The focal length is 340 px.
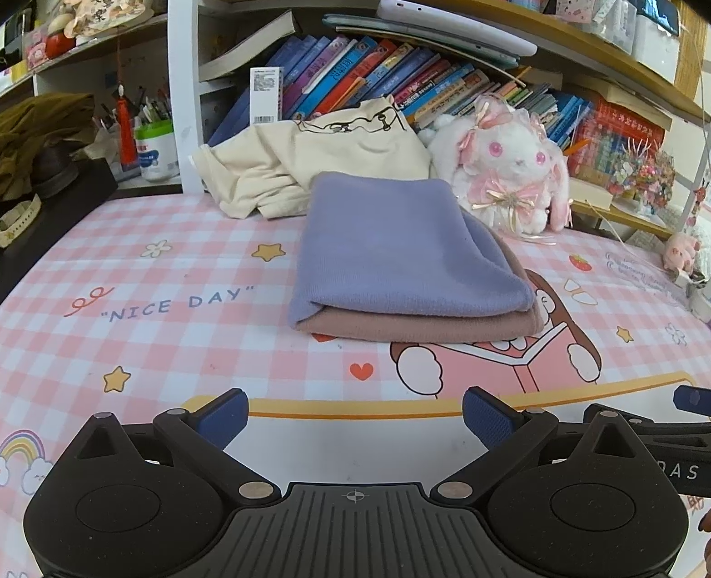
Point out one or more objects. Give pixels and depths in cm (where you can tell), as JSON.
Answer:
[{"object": "folded lilac garment", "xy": [397, 250], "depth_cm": 28.0}, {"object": "crumpled cream garment", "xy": [310, 164], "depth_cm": 42.5}, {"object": "folded dusty-pink garment", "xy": [429, 325], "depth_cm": 25.0}, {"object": "bookshelf", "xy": [356, 87], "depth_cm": 44.8}, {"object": "dark bag", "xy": [38, 177]}]

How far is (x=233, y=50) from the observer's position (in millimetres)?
380

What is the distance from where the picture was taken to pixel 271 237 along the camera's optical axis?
0.37 meters

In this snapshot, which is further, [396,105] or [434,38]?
[396,105]

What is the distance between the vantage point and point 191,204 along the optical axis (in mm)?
441

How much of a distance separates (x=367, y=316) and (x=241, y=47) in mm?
433

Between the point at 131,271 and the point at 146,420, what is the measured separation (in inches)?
7.69

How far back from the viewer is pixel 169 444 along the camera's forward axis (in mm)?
71

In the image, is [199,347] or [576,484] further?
[199,347]

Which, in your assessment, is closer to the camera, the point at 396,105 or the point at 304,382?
the point at 304,382

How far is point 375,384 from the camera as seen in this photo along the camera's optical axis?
23.0cm

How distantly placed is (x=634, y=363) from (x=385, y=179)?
35.2cm

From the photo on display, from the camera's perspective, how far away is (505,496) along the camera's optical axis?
0.165 feet

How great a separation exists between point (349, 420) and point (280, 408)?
0.04 m

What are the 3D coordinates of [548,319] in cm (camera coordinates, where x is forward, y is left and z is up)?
(29.8, -19.2, -2.8)

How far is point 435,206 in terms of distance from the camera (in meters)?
0.34

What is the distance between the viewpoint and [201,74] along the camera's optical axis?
15.42 inches

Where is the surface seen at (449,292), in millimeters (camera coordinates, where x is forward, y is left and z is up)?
(236, -67, -2)
